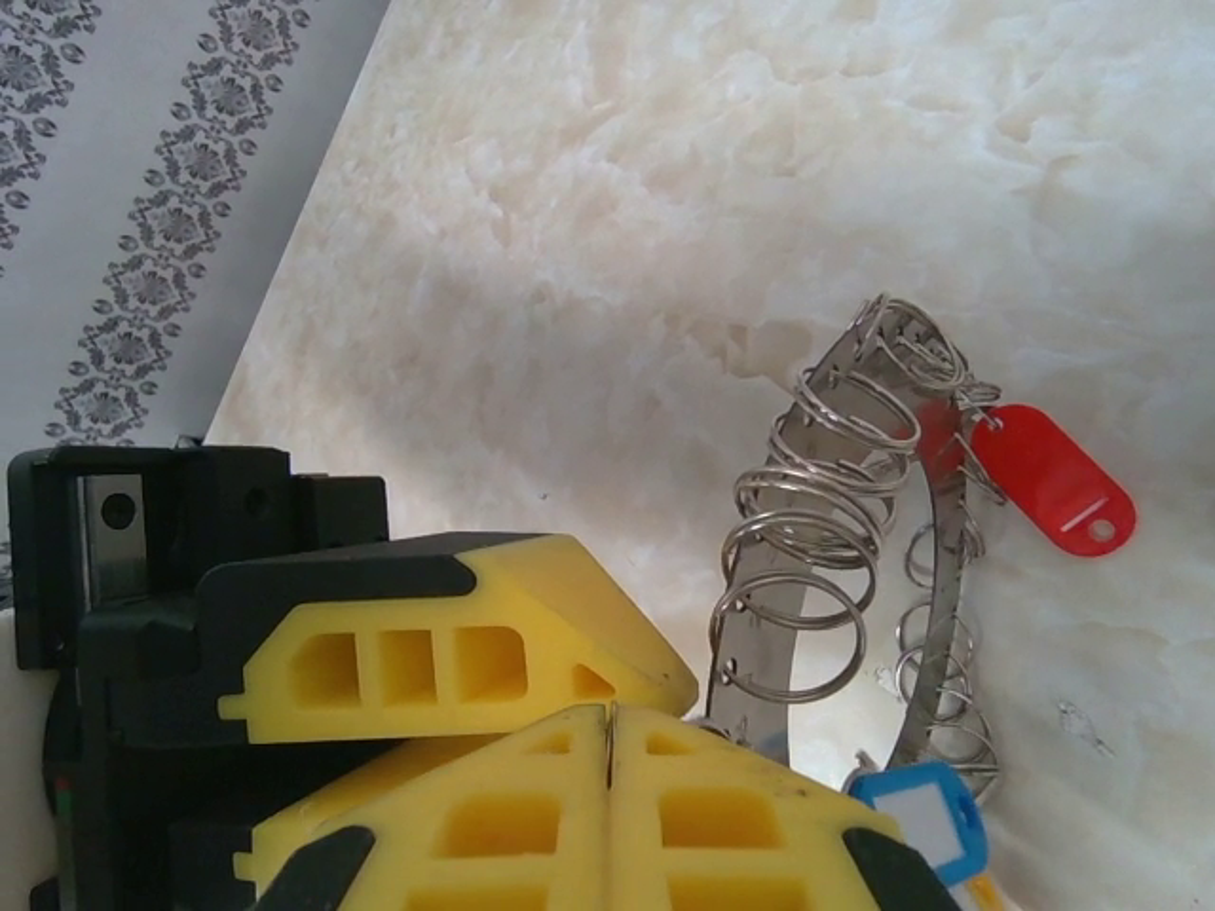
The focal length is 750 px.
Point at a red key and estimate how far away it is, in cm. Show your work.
Location: (1048, 475)
Edges: (989, 419), (1120, 546)
Size in the image = √((1120 - 989)² + (546 - 419)²) = 182 px
Actual size ≈ 4.8 cm
Depth = focal length · actual size / size in the image = 750 · 4.8 / 182 = 19.8 cm
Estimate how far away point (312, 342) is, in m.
0.570
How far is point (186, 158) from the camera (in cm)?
63.2
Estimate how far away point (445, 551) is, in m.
0.107
